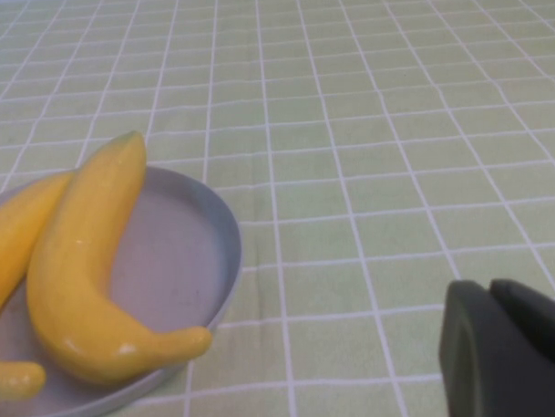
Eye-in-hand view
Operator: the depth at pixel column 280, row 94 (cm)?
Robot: Approximately 50.1 cm.
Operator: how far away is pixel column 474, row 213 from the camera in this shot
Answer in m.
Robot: Approximately 0.360 m.
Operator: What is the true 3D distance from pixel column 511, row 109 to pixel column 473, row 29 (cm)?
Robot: Approximately 16.3 cm.
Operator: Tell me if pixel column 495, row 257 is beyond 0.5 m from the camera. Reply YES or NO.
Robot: NO.
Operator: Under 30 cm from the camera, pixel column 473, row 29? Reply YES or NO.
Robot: NO.
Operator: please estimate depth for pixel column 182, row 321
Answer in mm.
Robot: Approximately 301 mm.
